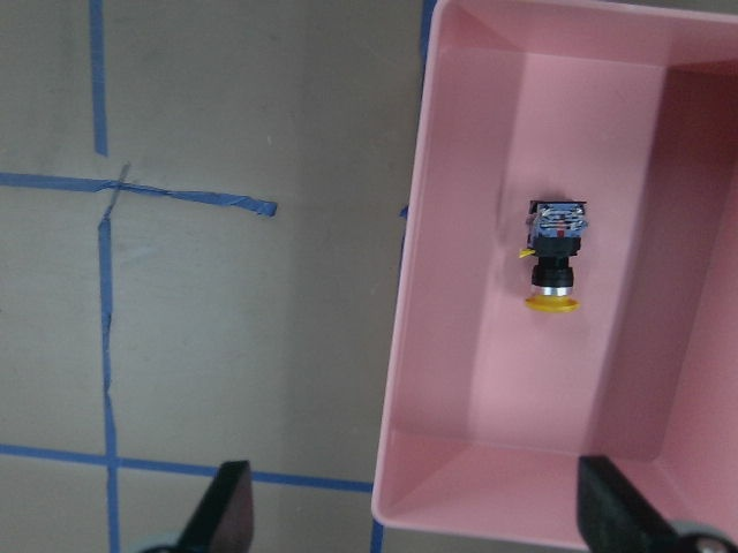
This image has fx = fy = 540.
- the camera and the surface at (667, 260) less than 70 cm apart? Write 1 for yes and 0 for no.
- 1
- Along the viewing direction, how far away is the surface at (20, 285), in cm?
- That's 43.2 cm.
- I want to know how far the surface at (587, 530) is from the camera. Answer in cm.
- The depth is 13.9 cm.
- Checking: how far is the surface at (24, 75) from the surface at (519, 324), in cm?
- Approximately 41.4 cm.
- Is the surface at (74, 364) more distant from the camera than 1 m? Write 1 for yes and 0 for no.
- 0
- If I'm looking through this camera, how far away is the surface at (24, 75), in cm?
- Its depth is about 39.3 cm.
